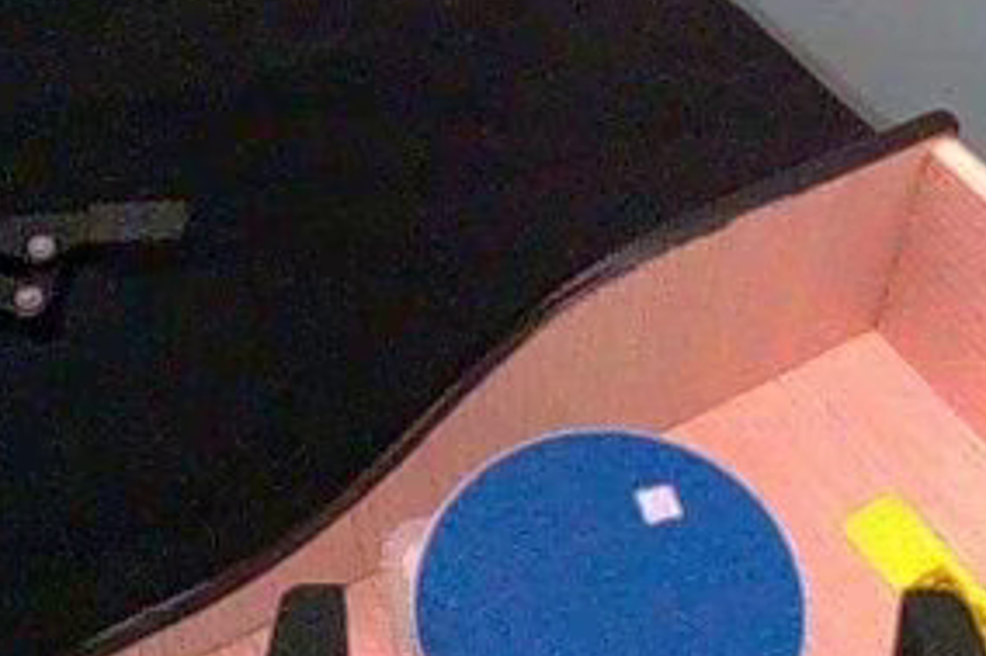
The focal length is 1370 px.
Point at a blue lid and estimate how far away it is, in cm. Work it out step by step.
Position in the image: (609, 616)
Edges: (414, 610), (803, 610)
Apparent size = 803 - 414 = 389 px
True size ≈ 4.9 cm
Depth = focal length × true size / apparent size = 1370 × 4.9 / 389 = 17.3 cm
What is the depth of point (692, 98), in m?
0.472
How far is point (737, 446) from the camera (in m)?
0.268
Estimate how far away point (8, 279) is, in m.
0.252
